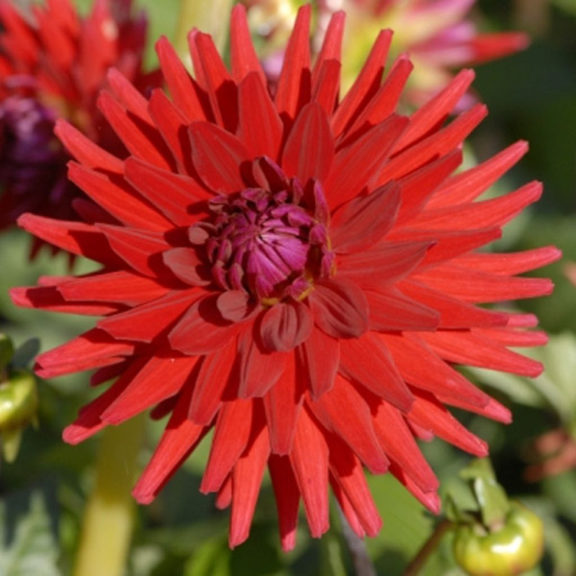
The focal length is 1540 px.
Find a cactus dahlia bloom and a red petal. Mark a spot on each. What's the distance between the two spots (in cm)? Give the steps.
Cactus dahlia bloom: pixel (290, 276), depth ≈ 31.8 cm
Red petal: pixel (481, 284), depth ≈ 31.6 cm
Difference in the image plane ≈ 3.9 cm
Depth difference = 31.8 − 31.6 = 0.2 cm
Straight-line distance = √(difference in the image plane² + depth difference²) = √(3.9² + 0.2²) = 3.9 cm
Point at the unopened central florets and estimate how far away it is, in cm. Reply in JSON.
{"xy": [266, 243], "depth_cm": 31.4}
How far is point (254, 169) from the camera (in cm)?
31.6
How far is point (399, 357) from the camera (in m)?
0.311
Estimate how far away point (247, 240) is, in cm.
31.4
